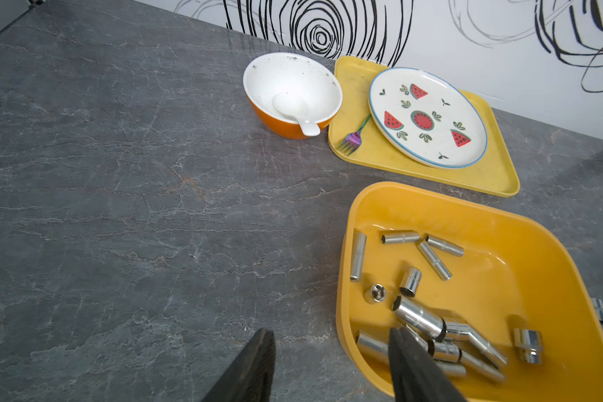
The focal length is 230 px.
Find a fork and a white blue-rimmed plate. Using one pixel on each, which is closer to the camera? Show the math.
Fork: at (350, 144), depth ≈ 32.1 cm
White blue-rimmed plate: at (427, 118), depth ≈ 38.6 cm
Depths: 32.1 < 38.6
Answer: fork
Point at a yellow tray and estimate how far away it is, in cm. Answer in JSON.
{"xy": [514, 284], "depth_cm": 28.3}
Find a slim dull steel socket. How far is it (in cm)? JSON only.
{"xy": [434, 260], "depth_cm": 26.6}
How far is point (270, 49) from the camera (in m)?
0.39
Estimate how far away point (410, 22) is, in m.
0.40
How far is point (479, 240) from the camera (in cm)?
28.7
